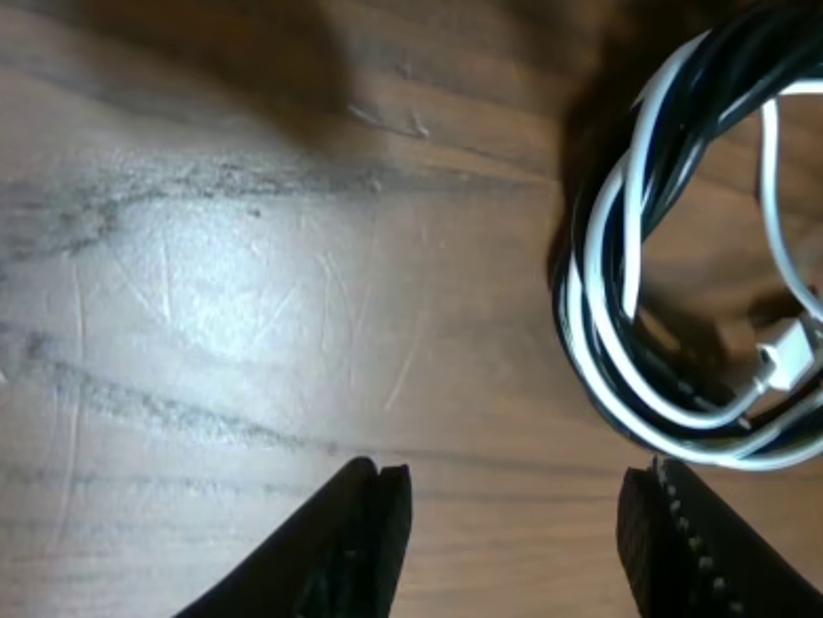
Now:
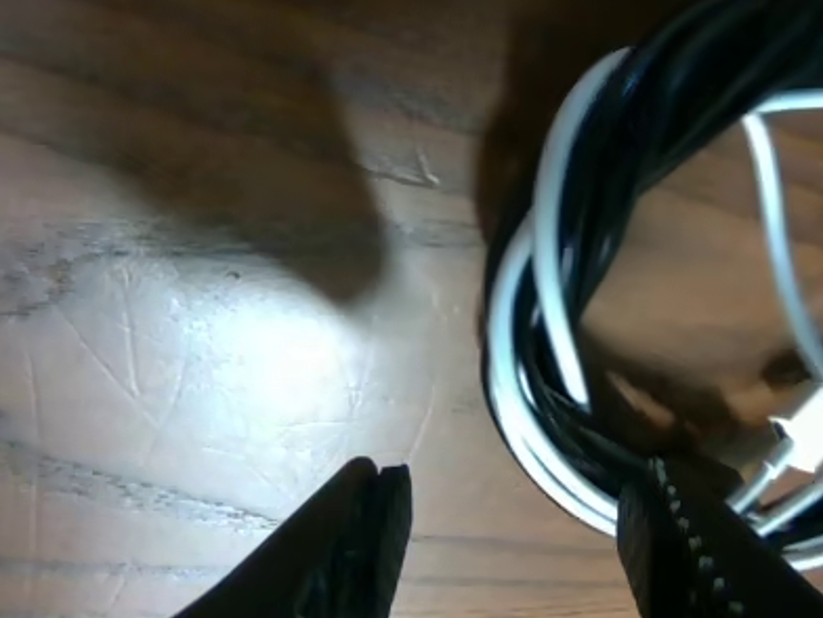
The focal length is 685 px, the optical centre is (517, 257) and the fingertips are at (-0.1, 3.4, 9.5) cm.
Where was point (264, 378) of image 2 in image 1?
[279, 305]
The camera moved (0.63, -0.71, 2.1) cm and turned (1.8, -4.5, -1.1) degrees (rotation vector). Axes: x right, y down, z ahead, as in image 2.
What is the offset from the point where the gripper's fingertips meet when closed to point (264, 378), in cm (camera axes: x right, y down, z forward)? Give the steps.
Match in image 1: (279, 305)
Lens distortion: small
Without the rotation = (279, 305) rotated by (-1.8, 4.5, 1.1) degrees = (336, 321)
Parallax in x = 336 - 264 = 72 px
Pixels from centre = 336 - 517 = -181 px
Depth = (focal length * move right - pixels from centre * move ahead) / parallax = (685 * 0.63 - (-181) * 2.1) / 72 = (431.55 - (-380.1)) / 72 = 811.65 / 72 = 11.3 cm
Right of the camera = (x - centre x) * depth / focal length = (264 - 517) * 11.3 / 685 = -4.2 cm
Down from the camera = (y - centre y) * depth / focal length = (378 - 257) * 11.3 / 685 = 2.0 cm
From the fingertips = (right, down, depth) - fingertips = (-4.2, 2.0, 11.3) - (-0.1, 3.4, 9.5) = (-4.1, -1.4, 1.8) cm
Between the fingers? no
